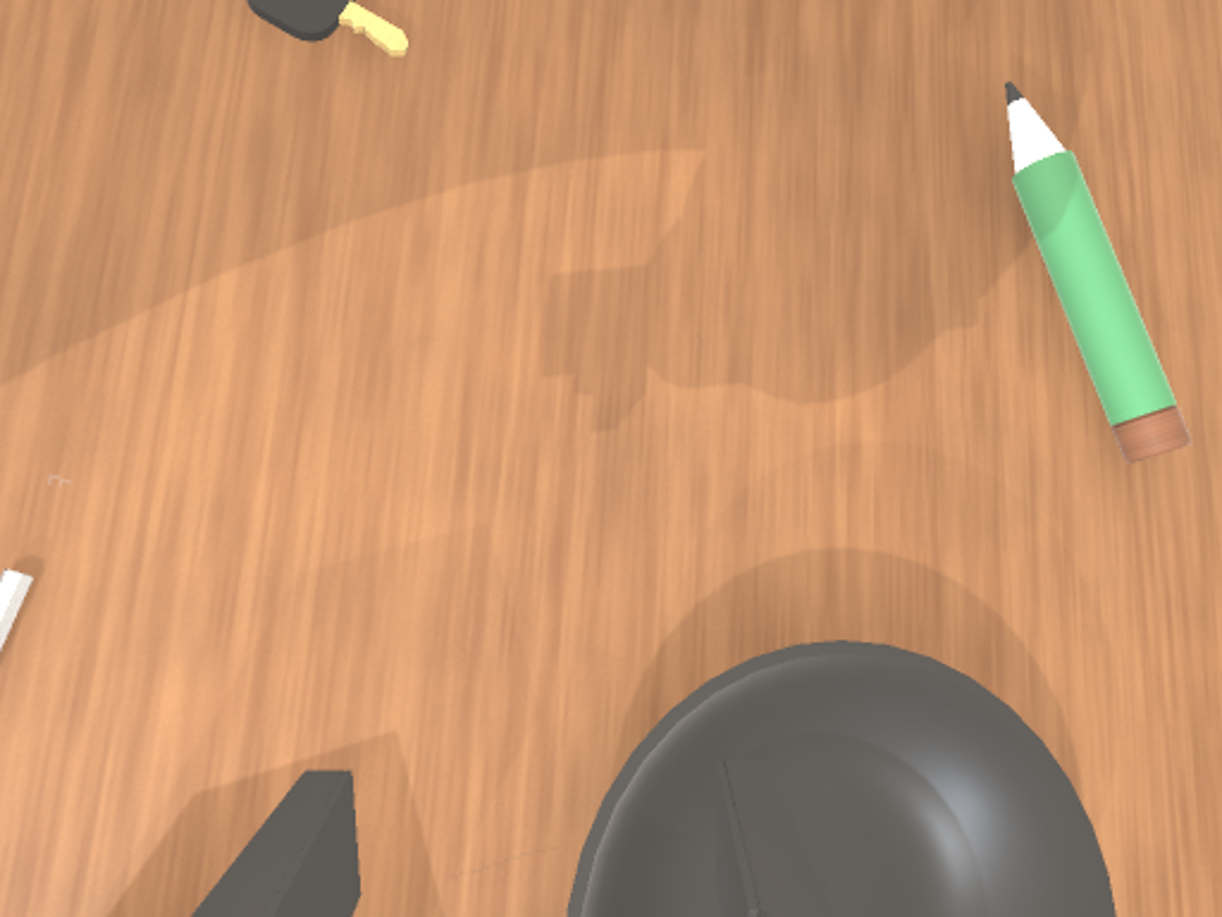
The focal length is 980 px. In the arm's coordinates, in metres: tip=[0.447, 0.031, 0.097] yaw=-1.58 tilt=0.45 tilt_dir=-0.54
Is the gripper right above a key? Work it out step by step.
Key: at (328, 17)
Spot straight below the gripper: (456, 752)
Gap right in the image ≈ -0.035 m
Gap up in the image ≈ 0.184 m
Image right, in the arm's axes = (cos(yaw), sin(yaw)) = (cos(-1.58), sin(-1.58)) = (-0.009, -1.000)
Image up, in the arm's axes = (-sin(yaw), cos(yaw)) = (1.000, -0.009)
Move = gap right × image right + gap up × image up = -0.035 × (-0.009, -1.000) + 0.184 × (1.000, -0.009) = (0.184, 0.033) m
New position = tip + move = (0.447, 0.031) + (0.184, 0.033) = (0.631, 0.064) m
Length of the move = √(0.184² + 0.033²) = 0.187 m
Lined up (within 0.02 m)? 0.187 ≥ 0.02, so no
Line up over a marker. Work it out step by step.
Marker: at (1091, 290)
Spot straight below the gripper: (456, 752)
Gap right in the image ≈ 0.175 m
Gap up in the image ≈ 0.119 m
Image right, in the arm's axes = (cos(yaw), sin(yaw)) = (cos(-1.58), sin(-1.58)) = (-0.009, -1.000)
Image up, in the arm's axes = (-sin(yaw), cos(yaw)) = (1.000, -0.009)
Move = gap right × image right + gap up × image up = 0.175 × (-0.009, -1.000) + 0.119 × (1.000, -0.009) = (0.117, -0.176) m
New position = tip + move = (0.447, 0.031) + (0.117, -0.176) = (0.564, -0.145) m
Length of the move = √(0.117² + (-0.176)²) = 0.211 m
Lined up already (within 0.02 m)? 0.211 ≥ 0.02, so no
